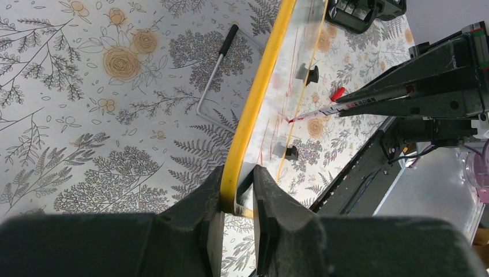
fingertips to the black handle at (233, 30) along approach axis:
28 cm
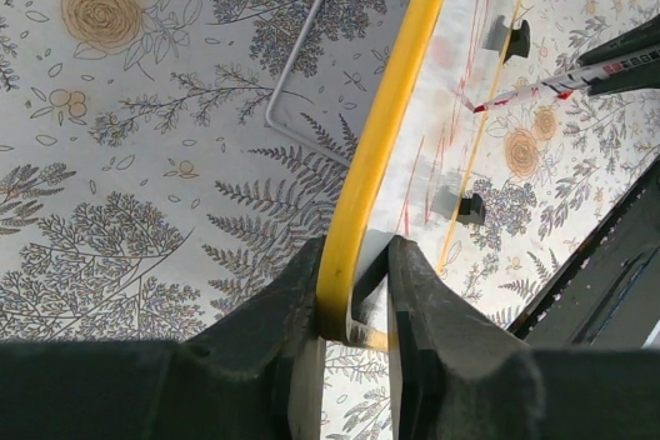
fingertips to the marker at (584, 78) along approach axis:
13 cm
